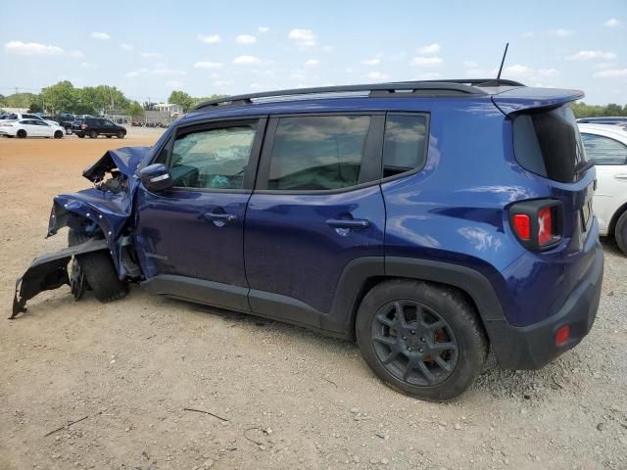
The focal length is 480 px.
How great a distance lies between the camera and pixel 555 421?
2.64m

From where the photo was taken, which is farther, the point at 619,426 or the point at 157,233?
the point at 157,233

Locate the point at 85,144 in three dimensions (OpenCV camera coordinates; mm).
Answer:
(-13311, -5296, 27859)

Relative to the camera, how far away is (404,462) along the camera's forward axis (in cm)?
239

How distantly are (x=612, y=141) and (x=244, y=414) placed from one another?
18.2 ft

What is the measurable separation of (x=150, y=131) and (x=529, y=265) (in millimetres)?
58624

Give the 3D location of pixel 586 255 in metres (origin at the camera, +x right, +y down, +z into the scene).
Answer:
(1.55, 0.11, 2.70)

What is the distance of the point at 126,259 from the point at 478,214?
10.1ft

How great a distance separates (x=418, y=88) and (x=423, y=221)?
822 mm

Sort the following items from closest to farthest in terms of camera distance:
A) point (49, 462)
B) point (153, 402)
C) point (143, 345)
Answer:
1. point (49, 462)
2. point (153, 402)
3. point (143, 345)

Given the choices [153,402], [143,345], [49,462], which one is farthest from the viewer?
[143,345]

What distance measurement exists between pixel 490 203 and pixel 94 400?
260 cm

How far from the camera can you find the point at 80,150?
2266cm

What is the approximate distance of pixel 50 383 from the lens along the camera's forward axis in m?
3.14

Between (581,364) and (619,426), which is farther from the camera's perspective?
(581,364)

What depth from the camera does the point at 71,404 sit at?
2904mm

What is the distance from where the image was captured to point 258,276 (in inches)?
131

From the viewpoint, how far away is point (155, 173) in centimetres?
353

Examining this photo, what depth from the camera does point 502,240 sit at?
2.39 m

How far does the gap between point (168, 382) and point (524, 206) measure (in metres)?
2.41

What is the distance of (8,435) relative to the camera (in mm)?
2648

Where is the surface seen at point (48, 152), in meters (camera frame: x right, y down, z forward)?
(-11.40, -3.56, 20.52)

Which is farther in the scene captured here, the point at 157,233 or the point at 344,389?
the point at 157,233
